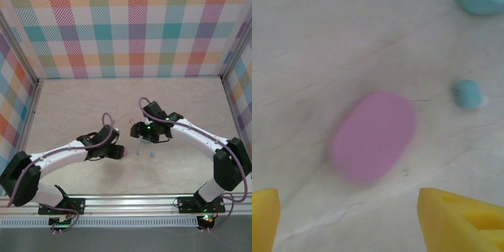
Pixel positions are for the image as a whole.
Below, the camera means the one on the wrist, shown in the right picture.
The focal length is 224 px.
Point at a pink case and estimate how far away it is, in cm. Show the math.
Location: (373, 135)
Opposite edges: (347, 118), (400, 155)
Size in pixels = sqrt((400 - 347)^2 + (155 - 118)^2) = 65 px
Real size: about 4.6 cm
Distance from the camera = focal length * real size / size in pixels = 224 * 4.6 / 65 = 15.9 cm
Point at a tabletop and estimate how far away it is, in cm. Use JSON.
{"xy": [254, 64], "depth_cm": 14.1}
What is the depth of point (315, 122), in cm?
14.9
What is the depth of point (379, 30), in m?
0.157
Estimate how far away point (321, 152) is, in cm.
15.0
